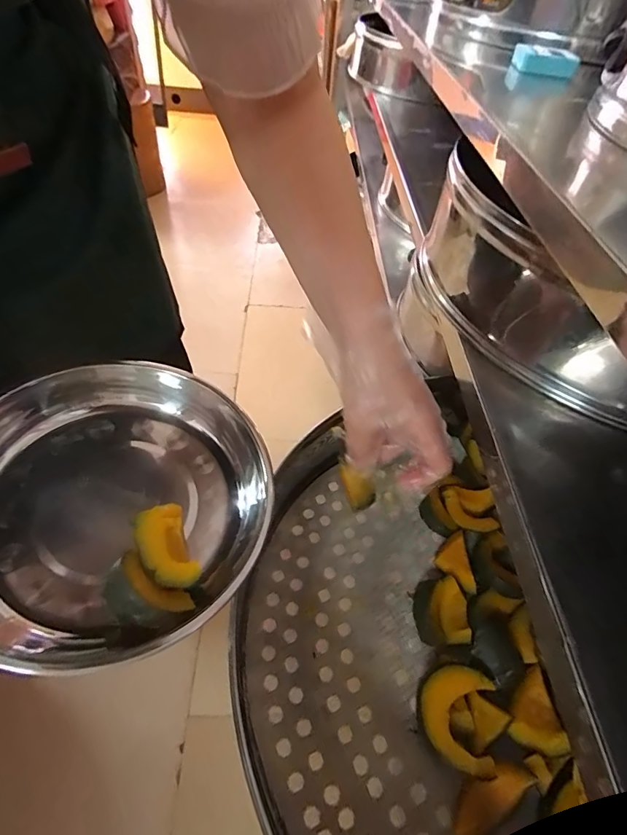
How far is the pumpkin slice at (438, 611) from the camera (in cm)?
40.9
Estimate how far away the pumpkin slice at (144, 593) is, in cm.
28.5
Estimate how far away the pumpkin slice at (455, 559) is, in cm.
44.0
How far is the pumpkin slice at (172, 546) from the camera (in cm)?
29.8
